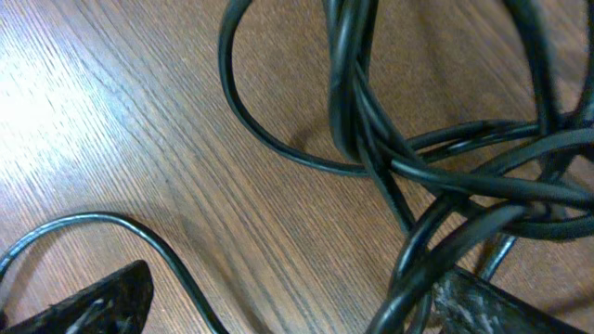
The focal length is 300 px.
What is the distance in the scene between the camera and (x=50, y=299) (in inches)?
6.33

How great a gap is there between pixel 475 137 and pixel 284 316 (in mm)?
125

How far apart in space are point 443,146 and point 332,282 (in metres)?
0.08

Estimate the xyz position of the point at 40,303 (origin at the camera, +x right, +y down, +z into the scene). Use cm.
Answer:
(-13.7, 7.4, 16.1)

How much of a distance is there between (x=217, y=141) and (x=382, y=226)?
9.4cm

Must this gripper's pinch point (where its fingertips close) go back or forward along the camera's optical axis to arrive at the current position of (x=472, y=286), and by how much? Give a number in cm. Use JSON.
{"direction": "back", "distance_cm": 1.9}

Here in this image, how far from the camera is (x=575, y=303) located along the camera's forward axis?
0.443 ft

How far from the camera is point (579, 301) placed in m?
0.14

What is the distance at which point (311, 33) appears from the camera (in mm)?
156

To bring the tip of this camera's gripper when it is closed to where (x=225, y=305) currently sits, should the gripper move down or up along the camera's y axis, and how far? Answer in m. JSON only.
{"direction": "down", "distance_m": 0.035}

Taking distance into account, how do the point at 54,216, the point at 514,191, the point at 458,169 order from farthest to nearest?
the point at 54,216
the point at 458,169
the point at 514,191

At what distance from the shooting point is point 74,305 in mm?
64

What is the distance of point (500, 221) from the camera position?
87mm

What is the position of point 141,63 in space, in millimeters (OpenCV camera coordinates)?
(-84, -57, 165)

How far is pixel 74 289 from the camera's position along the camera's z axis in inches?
6.29

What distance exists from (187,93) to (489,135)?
0.496 feet

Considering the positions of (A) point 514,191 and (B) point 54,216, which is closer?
(A) point 514,191

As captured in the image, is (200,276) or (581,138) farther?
(200,276)

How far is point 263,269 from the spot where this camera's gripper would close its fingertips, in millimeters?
60

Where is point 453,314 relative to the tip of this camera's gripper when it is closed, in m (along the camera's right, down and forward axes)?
(0.045, 0.007, -0.011)

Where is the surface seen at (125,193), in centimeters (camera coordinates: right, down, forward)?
(-9.0, 1.4, 16.1)

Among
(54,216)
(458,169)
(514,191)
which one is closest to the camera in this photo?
(514,191)

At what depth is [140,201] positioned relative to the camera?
159mm

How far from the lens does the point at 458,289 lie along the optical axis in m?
0.08

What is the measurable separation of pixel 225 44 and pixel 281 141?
0.192 ft

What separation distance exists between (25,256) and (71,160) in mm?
59

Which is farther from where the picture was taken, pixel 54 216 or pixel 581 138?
pixel 54 216
